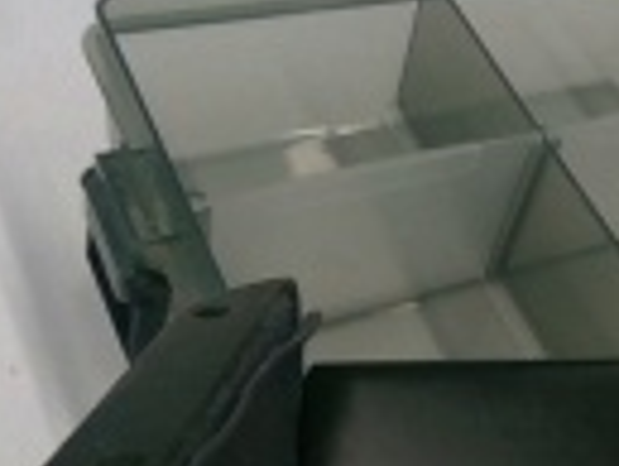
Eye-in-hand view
From the camera's viewpoint, the closer of the dark divider strip at x=607, y=449 and the point at x=501, y=353 is the dark divider strip at x=607, y=449.
In this image, the depth of the point at x=170, y=40 is roughly 19.6cm.
The additional distance from the camera to the point at x=338, y=319, beyond the point at x=367, y=372, is 11.5cm.
Out of the point at x=88, y=405 and the point at x=127, y=420, closest to the camera is the point at x=127, y=420.
